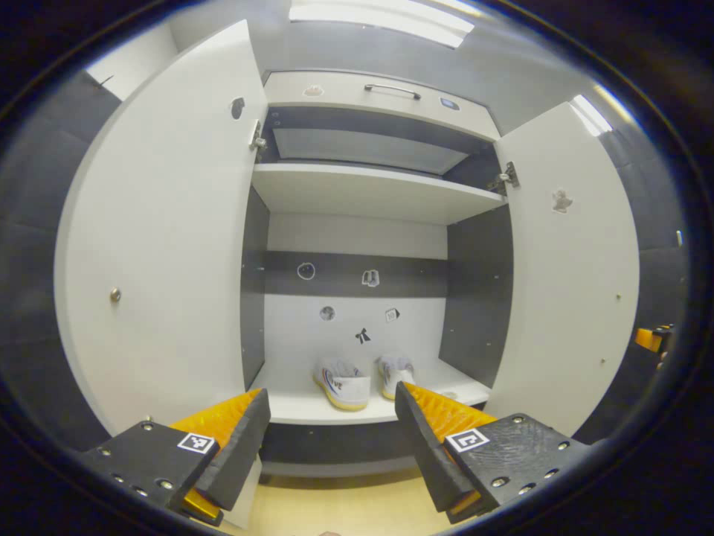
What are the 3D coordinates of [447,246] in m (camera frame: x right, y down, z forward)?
(0.283, -0.077, 0.702)

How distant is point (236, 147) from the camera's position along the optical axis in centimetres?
23.8

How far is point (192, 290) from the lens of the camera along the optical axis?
0.178 metres

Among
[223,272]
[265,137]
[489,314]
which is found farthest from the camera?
[489,314]

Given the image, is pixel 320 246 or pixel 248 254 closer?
pixel 248 254

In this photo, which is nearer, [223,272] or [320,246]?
[223,272]

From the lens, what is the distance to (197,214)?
177 millimetres

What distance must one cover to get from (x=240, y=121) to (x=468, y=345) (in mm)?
709

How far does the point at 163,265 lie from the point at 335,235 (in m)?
0.525

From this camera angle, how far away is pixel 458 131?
401mm

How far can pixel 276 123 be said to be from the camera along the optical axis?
389 millimetres

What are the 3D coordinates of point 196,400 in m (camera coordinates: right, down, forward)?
(-0.154, 0.151, 0.160)

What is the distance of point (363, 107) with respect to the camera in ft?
1.153

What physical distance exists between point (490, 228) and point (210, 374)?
612 millimetres

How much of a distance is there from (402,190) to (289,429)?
2.321 feet

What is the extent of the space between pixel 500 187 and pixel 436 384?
540mm

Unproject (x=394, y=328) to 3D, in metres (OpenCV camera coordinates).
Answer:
(0.113, 0.201, 0.672)

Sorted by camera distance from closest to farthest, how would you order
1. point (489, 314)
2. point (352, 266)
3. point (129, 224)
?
point (129, 224)
point (489, 314)
point (352, 266)

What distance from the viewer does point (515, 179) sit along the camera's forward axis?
1.257ft

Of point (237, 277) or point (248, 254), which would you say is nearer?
point (237, 277)

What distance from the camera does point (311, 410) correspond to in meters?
0.374

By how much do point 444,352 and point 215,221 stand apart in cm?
71.2

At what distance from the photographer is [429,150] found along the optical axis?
51.6cm
